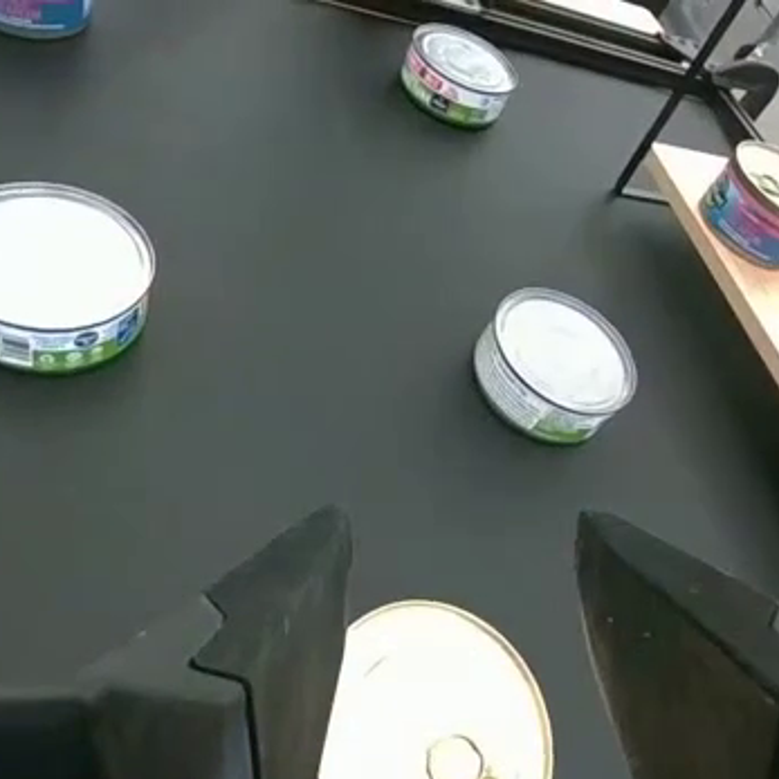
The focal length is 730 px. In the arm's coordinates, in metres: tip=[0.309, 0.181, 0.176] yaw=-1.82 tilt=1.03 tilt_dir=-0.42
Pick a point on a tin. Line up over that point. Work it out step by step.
Tin: at (41, 250)
Going straight down, the gripper lands at: (288, 772)
Error right in the picture ≈ -0.131 m
Error up in the picture ≈ 0.185 m
Picture right, in the arm's axes = (cos(yaw), sin(yaw)) = (cos(-1.82), sin(-1.82)) = (-0.247, -0.969)
Picture up, in the arm's axes = (-sin(yaw), cos(yaw)) = (0.969, -0.247)
Move = error right × picture right + error up × picture up = -0.131 × (-0.247, -0.969) + 0.185 × (0.969, -0.247) = (0.212, 0.081) m
Goal = tip + move = (0.309, 0.181) + (0.212, 0.081) = (0.521, 0.262) m
Length of the move = √(0.212² + 0.081²) = 0.227 m
Lined up already (within 0.02 m)? 0.227 ≥ 0.02, so no
